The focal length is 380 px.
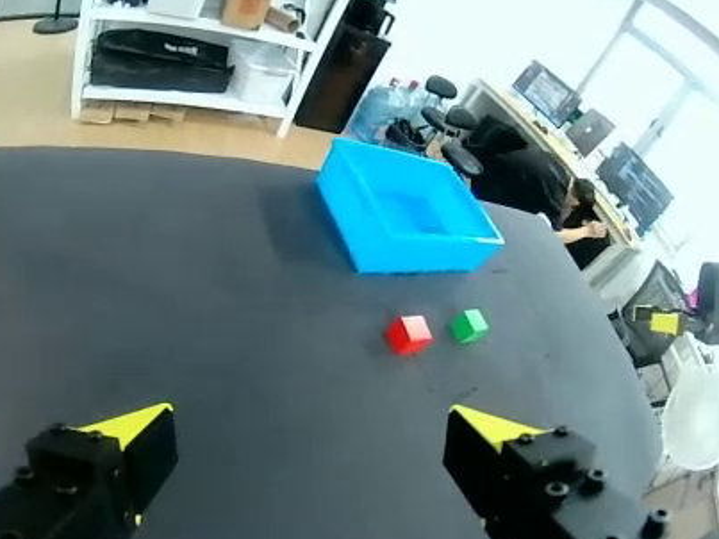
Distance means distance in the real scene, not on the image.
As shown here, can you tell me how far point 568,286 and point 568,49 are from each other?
2994 millimetres

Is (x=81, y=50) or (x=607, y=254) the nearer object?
(x=81, y=50)

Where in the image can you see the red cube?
[407, 334]

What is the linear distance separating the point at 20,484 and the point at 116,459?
25 mm

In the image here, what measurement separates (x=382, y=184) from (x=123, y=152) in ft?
1.175

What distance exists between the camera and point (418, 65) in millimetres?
2205

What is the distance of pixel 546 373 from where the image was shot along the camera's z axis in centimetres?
49.3

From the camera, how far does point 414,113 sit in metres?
2.342

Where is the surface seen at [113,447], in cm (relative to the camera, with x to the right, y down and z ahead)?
(-5.4, 4.1, 6.4)

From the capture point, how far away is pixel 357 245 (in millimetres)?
418

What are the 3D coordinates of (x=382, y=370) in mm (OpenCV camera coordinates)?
(23, 96, 351)

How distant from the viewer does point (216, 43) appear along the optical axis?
5.307ft

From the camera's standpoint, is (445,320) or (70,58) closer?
(445,320)

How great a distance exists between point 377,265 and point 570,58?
345.5cm

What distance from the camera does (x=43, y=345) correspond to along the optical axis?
0.194 m

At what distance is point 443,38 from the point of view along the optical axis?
6.936 feet

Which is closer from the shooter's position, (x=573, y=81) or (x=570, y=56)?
(x=570, y=56)

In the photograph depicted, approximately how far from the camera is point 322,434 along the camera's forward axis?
0.278 metres
